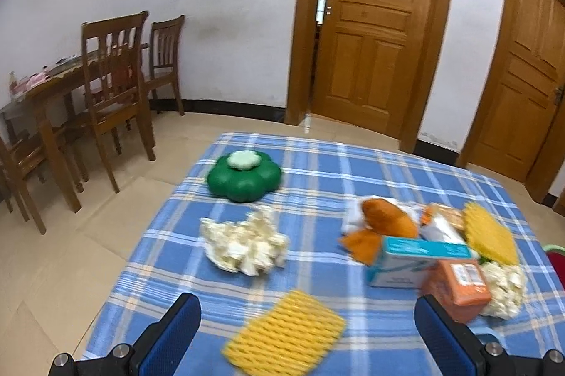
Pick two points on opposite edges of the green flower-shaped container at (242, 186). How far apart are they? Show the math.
Real size ≈ 9.3 cm
Edge pixels: (206, 181), (281, 174)
Size in the image = sqrt((281 - 206)^2 + (181 - 174)^2) = 75 px
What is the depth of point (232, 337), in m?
0.18
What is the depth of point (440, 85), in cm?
134.7
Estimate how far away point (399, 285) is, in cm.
22.2
